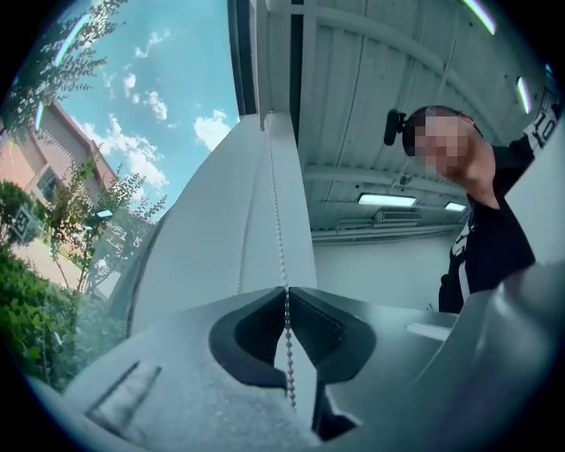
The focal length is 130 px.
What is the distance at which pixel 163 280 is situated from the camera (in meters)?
0.186

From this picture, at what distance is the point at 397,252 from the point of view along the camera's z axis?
8.187 ft

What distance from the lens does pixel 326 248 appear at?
2.731 metres

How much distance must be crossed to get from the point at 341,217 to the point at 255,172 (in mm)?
2501

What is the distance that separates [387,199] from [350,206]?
679mm

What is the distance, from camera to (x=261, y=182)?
0.344m

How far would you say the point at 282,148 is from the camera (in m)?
0.469

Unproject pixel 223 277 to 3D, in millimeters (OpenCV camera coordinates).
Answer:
(-98, 91, 200)

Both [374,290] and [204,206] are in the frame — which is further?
[374,290]

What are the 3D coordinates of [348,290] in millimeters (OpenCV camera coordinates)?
(1251, 1322, 2251)

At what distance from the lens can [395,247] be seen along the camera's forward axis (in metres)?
2.562

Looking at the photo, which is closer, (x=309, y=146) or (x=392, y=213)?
(x=309, y=146)

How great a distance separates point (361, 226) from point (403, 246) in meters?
1.424

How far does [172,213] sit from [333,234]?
2496 millimetres

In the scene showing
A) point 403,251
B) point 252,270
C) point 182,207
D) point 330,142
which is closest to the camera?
point 252,270

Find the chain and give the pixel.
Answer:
[275,204]

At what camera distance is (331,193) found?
2055 mm

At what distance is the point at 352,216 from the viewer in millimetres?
2514
